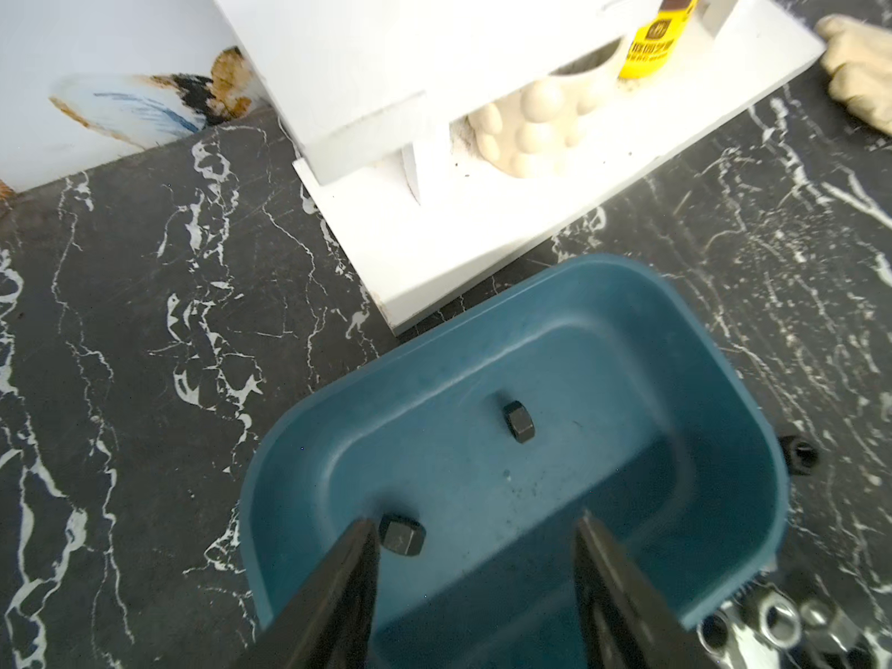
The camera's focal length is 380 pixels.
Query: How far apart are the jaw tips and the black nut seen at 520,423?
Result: approx. 5.3 in
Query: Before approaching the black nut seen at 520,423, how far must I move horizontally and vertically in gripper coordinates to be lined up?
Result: 1.0 in to the right and 2.5 in down
